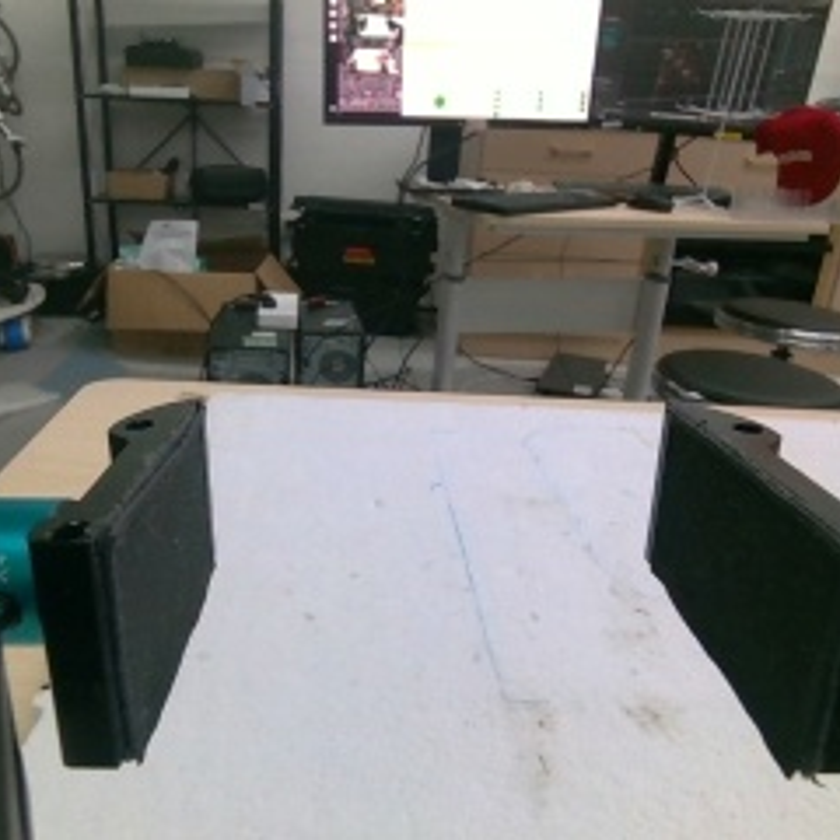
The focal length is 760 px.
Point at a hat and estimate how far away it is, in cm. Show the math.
Location: (806, 134)
Edges: (790, 111), (832, 188)
Size in the image = √((832 − 790)² + (188 − 111)²) = 88 px
Physical size ≈ 18.5 cm
Distance from the camera = focal length × physical size ÷ size in the image = 760 × 18.5 ÷ 88 = 159.8 cm
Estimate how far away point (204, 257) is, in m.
2.75
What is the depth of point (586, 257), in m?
2.53
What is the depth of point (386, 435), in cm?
42.6
